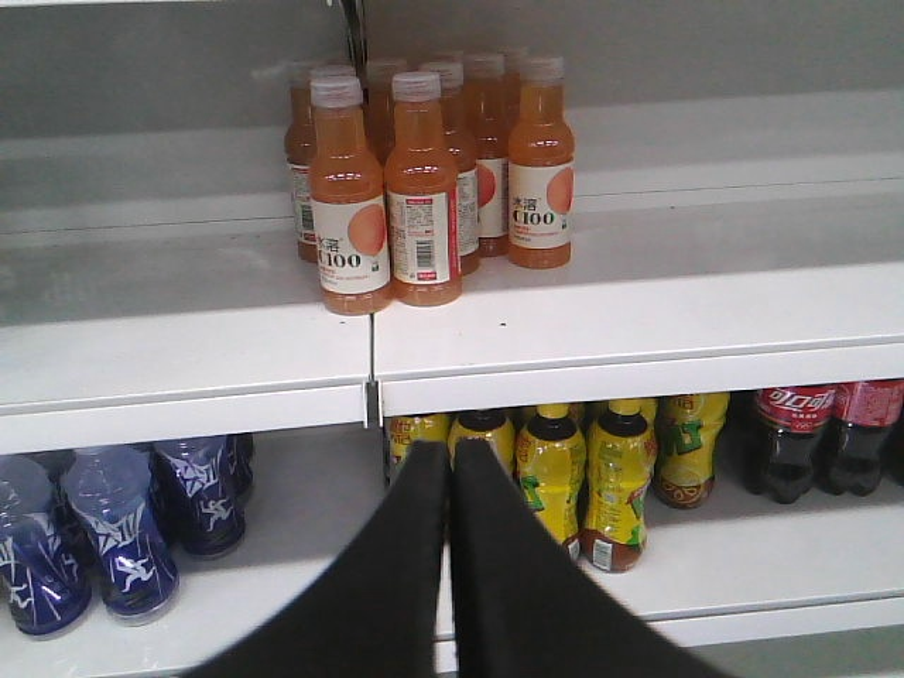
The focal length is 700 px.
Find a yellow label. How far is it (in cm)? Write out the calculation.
Pixel: (619, 462)
Edge pixels: (589, 481), (645, 487)
Span in pixels = sqrt((645 - 589)^2 + (487 - 481)^2) = 56 px
Physical span ≈ 5.3 cm
Distance = focal length * physical span / span in pixels = 700 * 5.3 / 56 = 66.2 cm
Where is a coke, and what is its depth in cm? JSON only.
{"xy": [793, 413], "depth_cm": 75.2}
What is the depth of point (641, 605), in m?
0.694
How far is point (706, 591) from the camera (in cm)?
70.7
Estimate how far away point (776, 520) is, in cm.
78.8
